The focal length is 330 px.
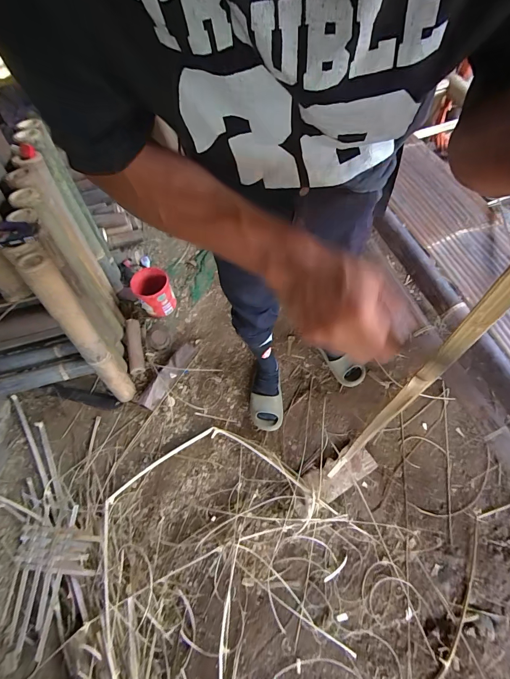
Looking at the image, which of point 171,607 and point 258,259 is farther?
point 171,607

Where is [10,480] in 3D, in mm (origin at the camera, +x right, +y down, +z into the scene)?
(-813, 471, 1114)

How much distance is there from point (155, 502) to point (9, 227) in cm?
89.3

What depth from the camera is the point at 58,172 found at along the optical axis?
107.0cm

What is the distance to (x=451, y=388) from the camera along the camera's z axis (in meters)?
1.108

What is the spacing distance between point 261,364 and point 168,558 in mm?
665

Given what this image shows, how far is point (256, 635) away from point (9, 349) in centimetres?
116.2

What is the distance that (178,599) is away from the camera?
38.47 inches

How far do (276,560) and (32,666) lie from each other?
723 mm

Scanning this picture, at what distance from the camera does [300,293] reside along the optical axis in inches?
11.65

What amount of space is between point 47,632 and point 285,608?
0.657m

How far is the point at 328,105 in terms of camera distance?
25.8 centimetres

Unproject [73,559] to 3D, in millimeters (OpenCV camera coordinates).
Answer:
(-534, 647, 983)

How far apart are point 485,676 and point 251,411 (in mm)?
901

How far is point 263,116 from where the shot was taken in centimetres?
31.8

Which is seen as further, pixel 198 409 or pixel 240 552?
pixel 198 409

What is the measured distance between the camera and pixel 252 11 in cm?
20.0

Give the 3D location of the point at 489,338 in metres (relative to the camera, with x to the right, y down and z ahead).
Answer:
(0.603, -0.002, 0.862)

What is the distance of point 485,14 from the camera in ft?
0.693

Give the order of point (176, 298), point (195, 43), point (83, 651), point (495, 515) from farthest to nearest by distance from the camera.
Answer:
point (176, 298) → point (495, 515) → point (83, 651) → point (195, 43)

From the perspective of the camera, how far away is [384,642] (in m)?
0.907

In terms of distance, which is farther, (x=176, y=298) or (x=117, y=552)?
(x=176, y=298)

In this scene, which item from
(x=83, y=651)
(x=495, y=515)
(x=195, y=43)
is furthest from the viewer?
(x=495, y=515)
